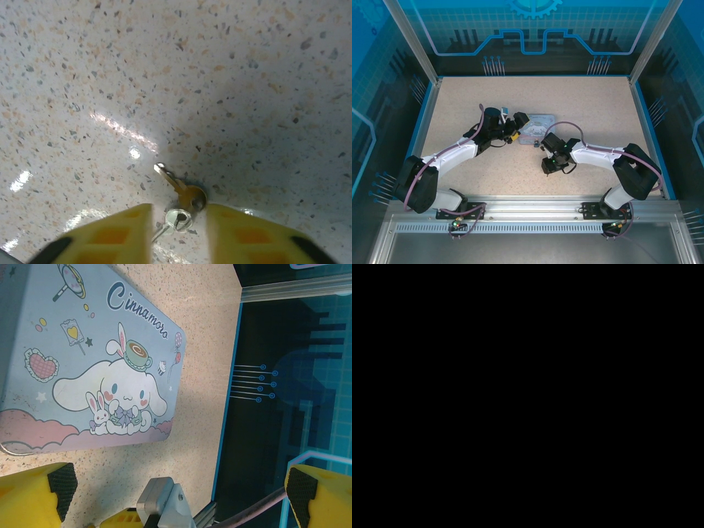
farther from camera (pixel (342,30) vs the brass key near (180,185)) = brass key near (180,185)
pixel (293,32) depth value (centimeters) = 7.6
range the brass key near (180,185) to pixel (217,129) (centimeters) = 3.3
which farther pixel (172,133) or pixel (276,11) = pixel (172,133)
